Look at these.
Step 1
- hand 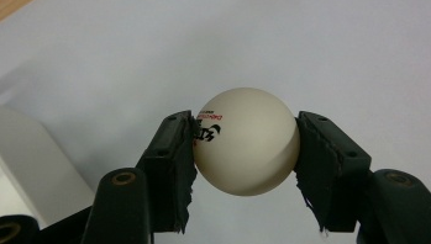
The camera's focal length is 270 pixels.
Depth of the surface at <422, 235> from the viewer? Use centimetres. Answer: 4.9 cm
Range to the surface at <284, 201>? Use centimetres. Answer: 22.7 cm
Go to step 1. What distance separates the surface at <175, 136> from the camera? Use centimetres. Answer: 8.6 cm
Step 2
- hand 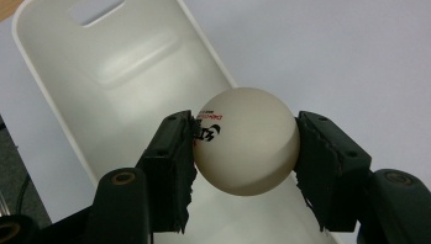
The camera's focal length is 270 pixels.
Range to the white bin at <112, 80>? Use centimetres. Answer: 24.9 cm
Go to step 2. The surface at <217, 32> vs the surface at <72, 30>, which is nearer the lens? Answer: The surface at <72, 30>
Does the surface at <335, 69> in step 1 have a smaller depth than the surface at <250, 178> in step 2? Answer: No
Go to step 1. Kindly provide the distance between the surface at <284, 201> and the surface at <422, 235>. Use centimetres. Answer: 18.5 cm
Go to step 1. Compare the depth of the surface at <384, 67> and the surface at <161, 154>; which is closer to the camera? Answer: The surface at <161, 154>
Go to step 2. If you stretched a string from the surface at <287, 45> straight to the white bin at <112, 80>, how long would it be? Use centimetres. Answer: 16.4 cm
